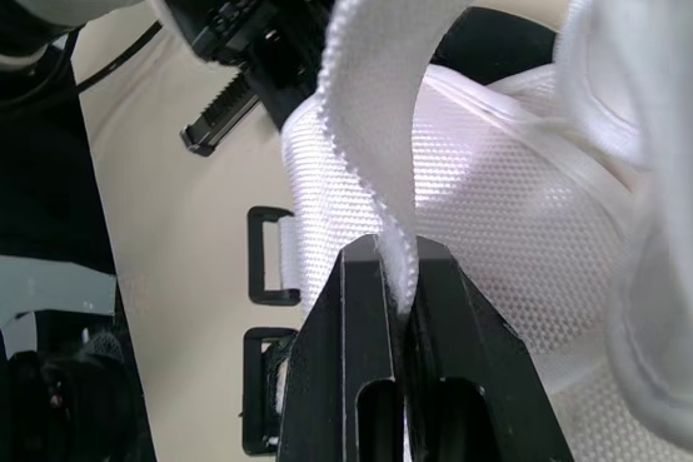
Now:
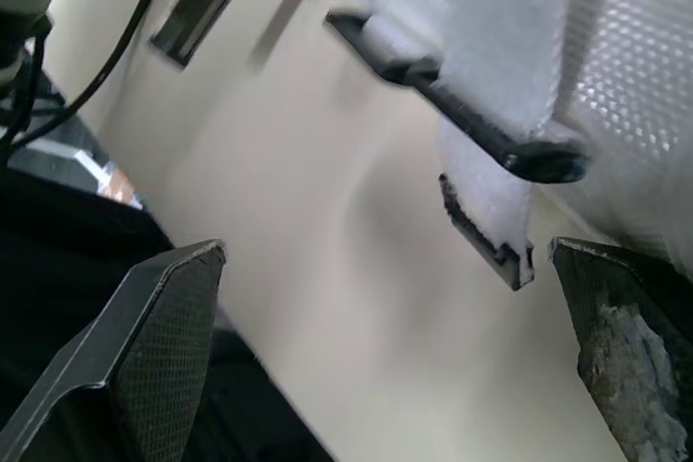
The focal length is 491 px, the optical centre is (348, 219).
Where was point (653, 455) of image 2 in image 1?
on the gripper
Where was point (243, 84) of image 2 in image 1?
[203, 189]
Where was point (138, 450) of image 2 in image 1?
on the gripper
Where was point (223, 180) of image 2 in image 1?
[169, 260]
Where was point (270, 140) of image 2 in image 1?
[206, 256]
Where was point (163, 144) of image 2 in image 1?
[139, 190]
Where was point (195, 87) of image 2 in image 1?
[173, 159]
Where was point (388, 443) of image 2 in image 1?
out of view
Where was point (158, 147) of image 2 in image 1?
[135, 189]
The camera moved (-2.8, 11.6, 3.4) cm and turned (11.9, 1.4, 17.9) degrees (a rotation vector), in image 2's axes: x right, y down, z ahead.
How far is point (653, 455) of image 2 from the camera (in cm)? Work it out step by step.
Same point in image 1: it moves with the camera, so can't triangulate
Depth by eye ≈ 6.9 cm
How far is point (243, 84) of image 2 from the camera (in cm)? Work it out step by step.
Same point in image 1: (203, 189)
Lens distortion: small
Corrected for the turn = (203, 189) rotated by (-11.9, -1.4, -17.9) degrees = (201, 340)
Disparity in y = 340 − 84 = 256 px
Pixels from centre = 340 − 219 = 121 px
Depth = (focal length × move down − pixels from centre × move ahead) ÷ disparity = (491 × 11.6 − 121 × 3.4) ÷ 256 = (5695.6 − 411.4) ÷ 256 = 5284.2 ÷ 256 = 20.6 cm
